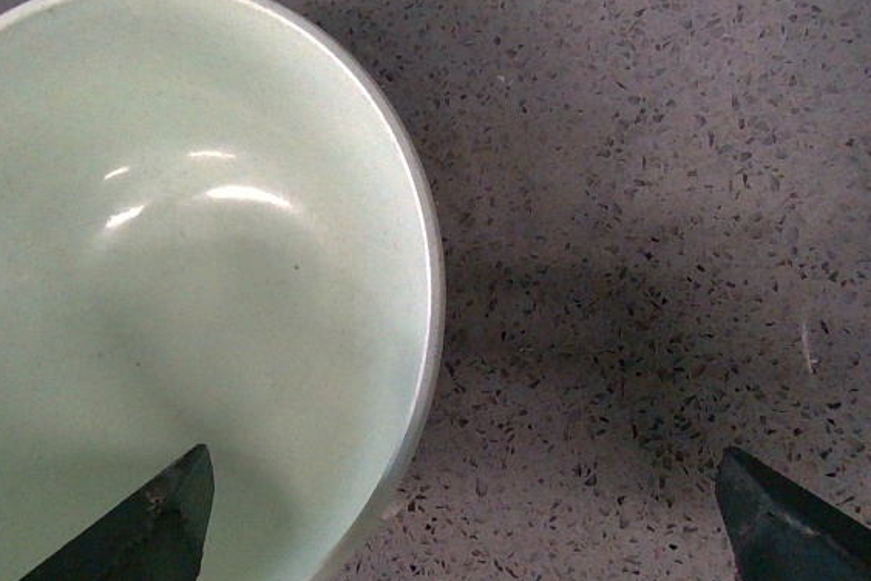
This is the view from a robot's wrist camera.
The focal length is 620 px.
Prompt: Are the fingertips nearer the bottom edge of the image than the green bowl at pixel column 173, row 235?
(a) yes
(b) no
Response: (a) yes

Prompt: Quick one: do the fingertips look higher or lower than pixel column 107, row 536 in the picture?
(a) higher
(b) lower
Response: (a) higher

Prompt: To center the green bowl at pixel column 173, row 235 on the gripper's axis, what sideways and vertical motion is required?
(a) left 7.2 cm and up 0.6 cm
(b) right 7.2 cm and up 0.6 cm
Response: (a) left 7.2 cm and up 0.6 cm

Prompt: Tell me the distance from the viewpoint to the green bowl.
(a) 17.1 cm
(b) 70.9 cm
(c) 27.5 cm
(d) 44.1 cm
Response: (a) 17.1 cm

